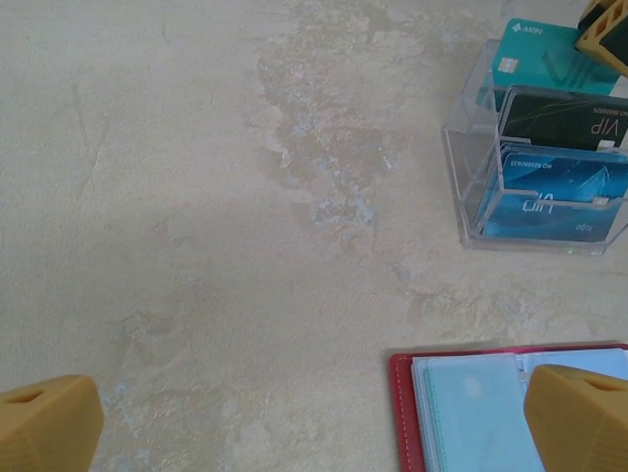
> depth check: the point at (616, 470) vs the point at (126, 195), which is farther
point at (126, 195)
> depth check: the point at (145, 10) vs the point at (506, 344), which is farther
point at (145, 10)
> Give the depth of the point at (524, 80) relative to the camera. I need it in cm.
27.2
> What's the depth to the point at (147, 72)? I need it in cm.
28.7
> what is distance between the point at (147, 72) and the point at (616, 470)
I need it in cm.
30.9
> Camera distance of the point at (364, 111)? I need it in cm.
31.0
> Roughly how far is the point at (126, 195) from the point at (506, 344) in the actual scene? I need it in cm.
24.3
